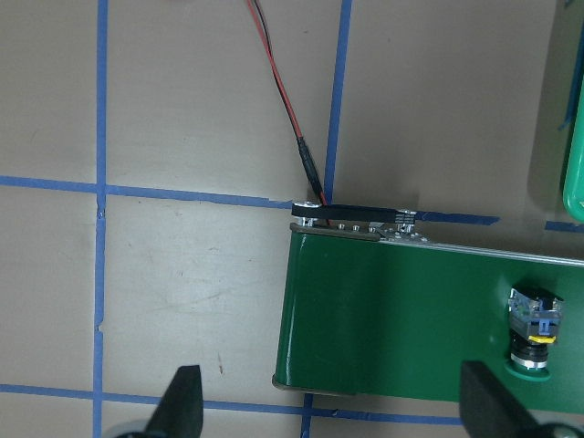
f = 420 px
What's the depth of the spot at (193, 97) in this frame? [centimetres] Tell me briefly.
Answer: The distance between the lens and the spot at (193, 97) is 43.2 cm.
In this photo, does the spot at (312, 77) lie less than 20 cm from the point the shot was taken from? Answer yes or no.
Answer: No
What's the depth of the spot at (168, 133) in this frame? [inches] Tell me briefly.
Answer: The range from the camera to the spot at (168, 133) is 17.2 in.
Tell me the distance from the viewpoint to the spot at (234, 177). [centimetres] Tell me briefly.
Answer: The spot at (234, 177) lies at roughly 44.5 cm from the camera.
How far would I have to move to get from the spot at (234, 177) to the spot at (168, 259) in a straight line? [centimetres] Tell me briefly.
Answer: The real-world distance between the spot at (234, 177) and the spot at (168, 259) is approximately 11.5 cm.
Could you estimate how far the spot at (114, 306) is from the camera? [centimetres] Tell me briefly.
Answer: The spot at (114, 306) has a depth from the camera of 46.6 cm.
